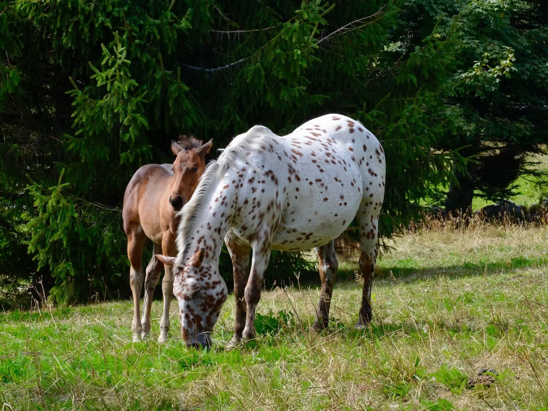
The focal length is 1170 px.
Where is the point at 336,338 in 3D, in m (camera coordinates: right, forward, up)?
(0.48, 9.09, -1.03)

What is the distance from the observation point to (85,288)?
1934cm

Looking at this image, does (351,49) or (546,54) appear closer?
(351,49)

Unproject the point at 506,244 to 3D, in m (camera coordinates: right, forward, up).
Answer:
(4.70, 23.72, -0.78)

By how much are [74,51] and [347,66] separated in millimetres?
4393

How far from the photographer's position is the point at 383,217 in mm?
19625

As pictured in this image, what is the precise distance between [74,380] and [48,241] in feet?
33.5

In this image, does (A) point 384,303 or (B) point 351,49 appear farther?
(B) point 351,49

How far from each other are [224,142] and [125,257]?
2.53 metres

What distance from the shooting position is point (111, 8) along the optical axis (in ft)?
54.4

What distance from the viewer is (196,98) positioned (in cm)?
1887

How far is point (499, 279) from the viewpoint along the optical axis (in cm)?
1532

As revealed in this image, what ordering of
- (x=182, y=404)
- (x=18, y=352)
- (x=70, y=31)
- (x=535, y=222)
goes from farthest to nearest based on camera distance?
(x=535, y=222) > (x=70, y=31) > (x=18, y=352) > (x=182, y=404)

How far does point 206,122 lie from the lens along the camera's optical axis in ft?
59.1

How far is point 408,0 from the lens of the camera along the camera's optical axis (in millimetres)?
28703

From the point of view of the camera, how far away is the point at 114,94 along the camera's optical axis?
1625 centimetres

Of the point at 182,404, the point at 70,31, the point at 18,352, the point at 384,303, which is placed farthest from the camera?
the point at 70,31

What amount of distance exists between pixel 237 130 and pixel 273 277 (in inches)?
121

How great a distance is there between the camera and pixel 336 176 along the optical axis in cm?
1134

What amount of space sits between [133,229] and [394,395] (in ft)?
20.3

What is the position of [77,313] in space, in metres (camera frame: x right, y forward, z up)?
(-2.55, 15.22, -1.40)

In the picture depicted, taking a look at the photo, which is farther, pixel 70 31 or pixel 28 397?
pixel 70 31

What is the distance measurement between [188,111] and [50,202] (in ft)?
8.00
